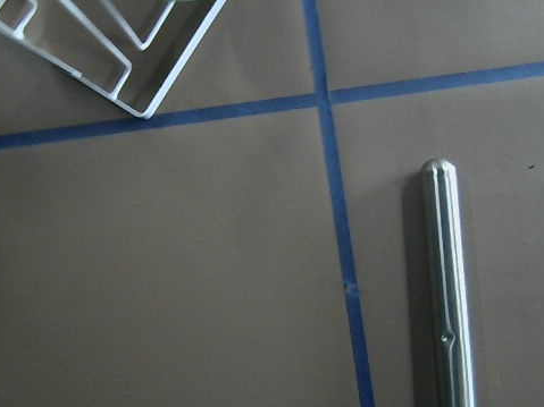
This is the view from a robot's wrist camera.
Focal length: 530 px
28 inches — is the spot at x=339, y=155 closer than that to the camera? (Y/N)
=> Y
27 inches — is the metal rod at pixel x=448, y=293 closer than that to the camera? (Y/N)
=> Y
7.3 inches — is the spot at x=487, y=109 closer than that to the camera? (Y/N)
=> N
